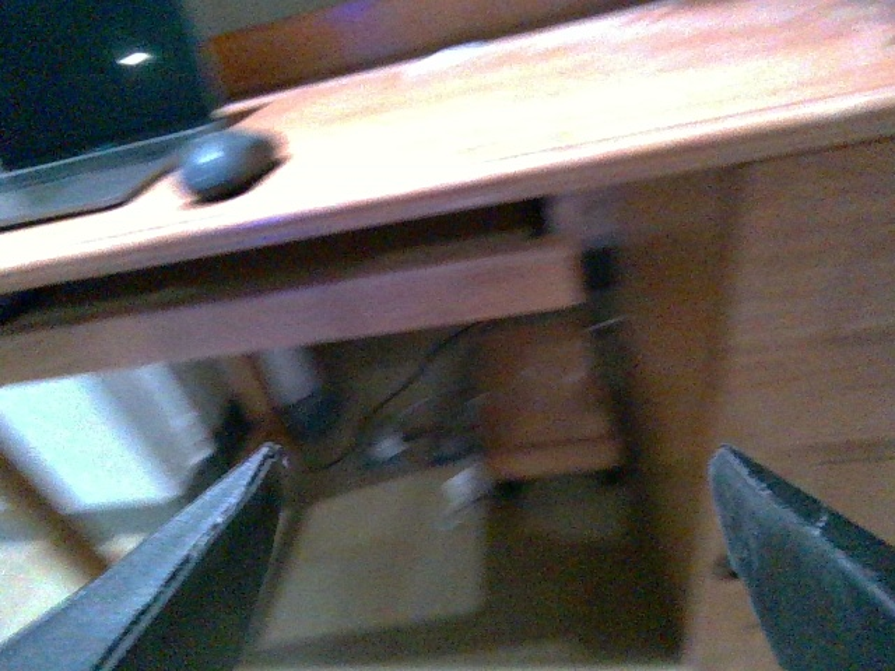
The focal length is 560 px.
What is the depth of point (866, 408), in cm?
42.7
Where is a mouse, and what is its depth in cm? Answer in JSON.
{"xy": [221, 161], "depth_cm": 40.2}
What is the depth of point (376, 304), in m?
0.39
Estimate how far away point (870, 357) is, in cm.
39.7
